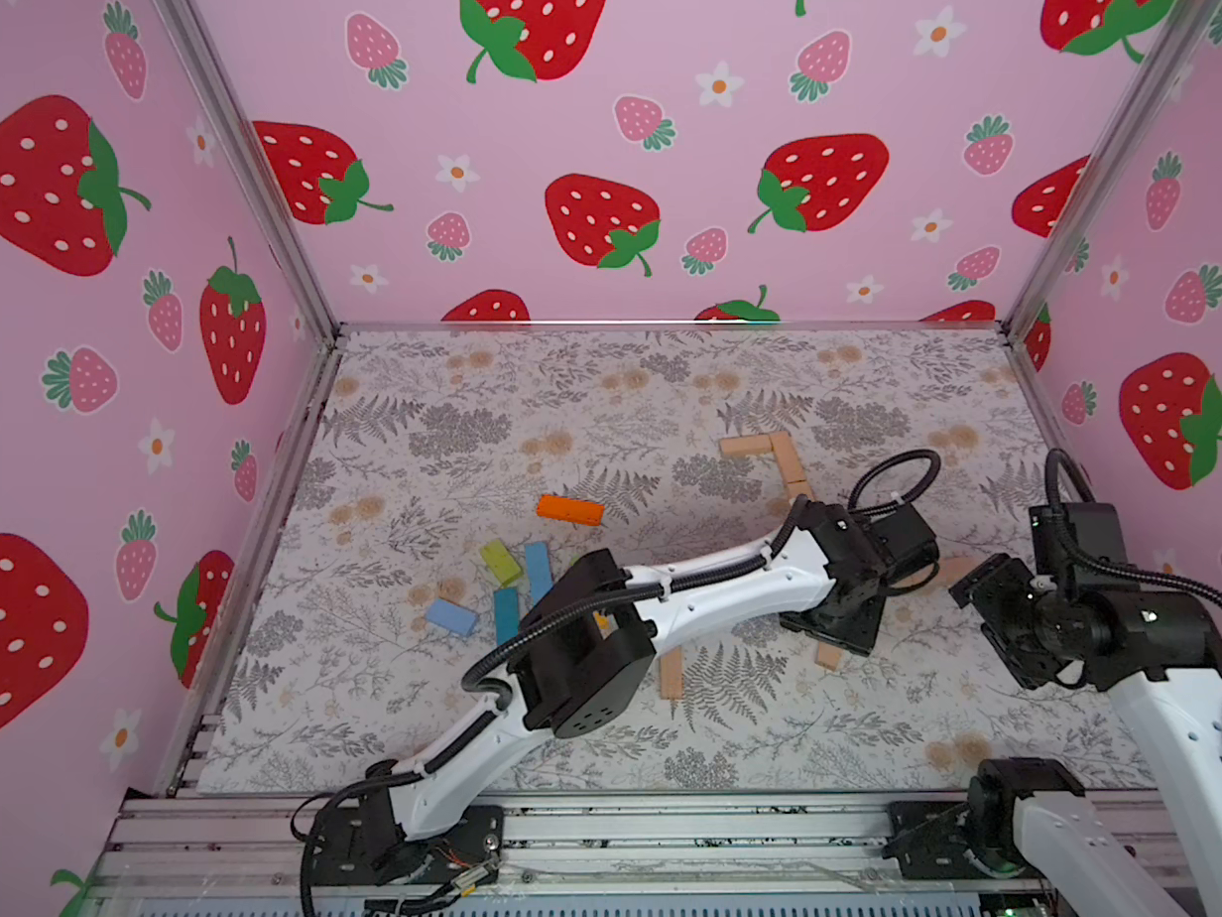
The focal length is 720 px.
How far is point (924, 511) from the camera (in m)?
1.008
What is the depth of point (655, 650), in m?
0.508
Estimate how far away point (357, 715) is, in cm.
83.8
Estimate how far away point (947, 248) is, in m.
1.153
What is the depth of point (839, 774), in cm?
79.8
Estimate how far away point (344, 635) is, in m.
0.900
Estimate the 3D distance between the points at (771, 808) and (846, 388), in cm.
61.9
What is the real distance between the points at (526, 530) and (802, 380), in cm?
49.8
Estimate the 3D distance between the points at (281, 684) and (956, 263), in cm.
113.9
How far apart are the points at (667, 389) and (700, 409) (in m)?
0.066
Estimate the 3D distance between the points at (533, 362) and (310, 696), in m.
0.565
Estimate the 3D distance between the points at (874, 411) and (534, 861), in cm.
75.7
